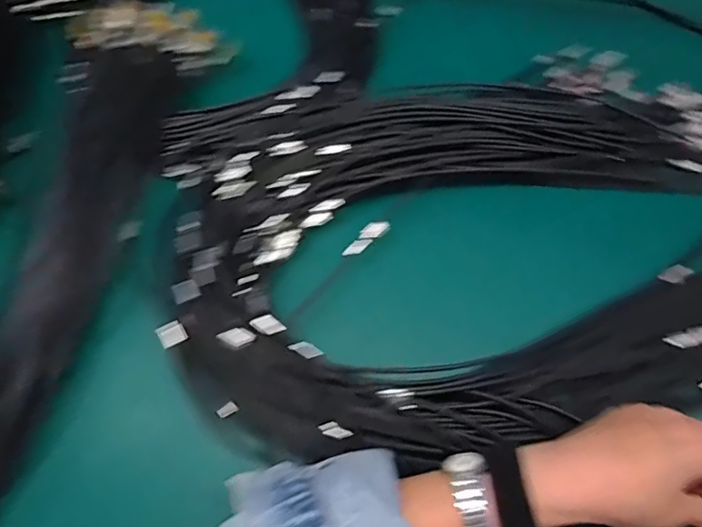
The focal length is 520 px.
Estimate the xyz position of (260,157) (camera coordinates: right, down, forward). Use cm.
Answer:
(-7.3, -9.0, 46.2)

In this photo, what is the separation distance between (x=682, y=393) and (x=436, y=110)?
1.017 feet

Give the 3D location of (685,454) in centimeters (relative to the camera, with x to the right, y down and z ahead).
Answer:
(19.0, 10.9, 26.9)

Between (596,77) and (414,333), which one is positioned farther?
(596,77)

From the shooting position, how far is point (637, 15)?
1.730ft

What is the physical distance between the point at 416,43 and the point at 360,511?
0.536 metres

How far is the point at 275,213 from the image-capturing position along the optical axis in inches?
17.37

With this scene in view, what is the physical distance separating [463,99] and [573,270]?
0.618 ft

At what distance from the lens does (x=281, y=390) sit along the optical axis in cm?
34.7

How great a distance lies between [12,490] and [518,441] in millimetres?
331

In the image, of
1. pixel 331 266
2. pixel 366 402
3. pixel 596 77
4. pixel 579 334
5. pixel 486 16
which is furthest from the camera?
pixel 486 16

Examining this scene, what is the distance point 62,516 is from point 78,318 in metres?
0.139

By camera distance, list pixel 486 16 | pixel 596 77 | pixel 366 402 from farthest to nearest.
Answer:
pixel 486 16
pixel 596 77
pixel 366 402

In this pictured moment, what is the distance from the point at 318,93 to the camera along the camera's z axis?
0.496 m

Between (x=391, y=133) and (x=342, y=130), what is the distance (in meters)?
0.044

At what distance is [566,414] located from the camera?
33.5 centimetres

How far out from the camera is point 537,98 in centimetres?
46.1

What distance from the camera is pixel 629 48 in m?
0.545

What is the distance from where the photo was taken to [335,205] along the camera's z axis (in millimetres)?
445

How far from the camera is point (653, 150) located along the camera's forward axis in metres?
0.443

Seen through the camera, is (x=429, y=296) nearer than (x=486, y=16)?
Yes

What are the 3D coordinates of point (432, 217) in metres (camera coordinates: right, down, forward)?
(0.073, -0.040, 0.445)

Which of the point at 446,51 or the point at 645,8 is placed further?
the point at 446,51
